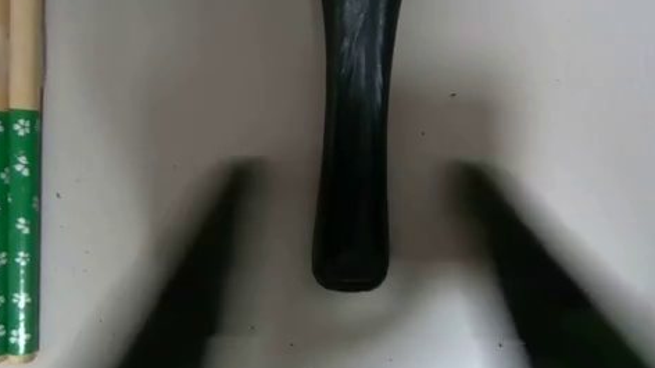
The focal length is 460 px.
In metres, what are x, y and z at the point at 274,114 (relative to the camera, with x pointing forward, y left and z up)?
(0.133, 0.016, 0.020)

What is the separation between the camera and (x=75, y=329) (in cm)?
14.3

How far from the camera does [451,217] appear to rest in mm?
139

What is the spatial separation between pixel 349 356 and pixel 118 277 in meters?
0.077

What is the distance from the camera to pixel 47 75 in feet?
0.428

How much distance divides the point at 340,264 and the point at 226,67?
0.213ft

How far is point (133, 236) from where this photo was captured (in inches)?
5.49

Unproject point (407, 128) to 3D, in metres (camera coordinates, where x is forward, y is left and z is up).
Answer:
(0.135, -0.024, 0.017)

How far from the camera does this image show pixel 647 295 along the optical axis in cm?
14.7

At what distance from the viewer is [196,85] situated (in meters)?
0.132

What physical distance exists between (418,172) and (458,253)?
0.028 m

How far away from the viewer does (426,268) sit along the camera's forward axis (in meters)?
0.142

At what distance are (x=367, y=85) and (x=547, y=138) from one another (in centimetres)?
6.2

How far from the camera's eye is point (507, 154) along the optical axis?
13.8cm

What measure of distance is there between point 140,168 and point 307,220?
0.172ft

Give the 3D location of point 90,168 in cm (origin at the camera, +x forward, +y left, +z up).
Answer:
(13.6, 7.1, 0.5)

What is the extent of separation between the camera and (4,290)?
0.434ft

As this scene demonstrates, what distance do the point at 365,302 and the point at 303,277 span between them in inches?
0.84
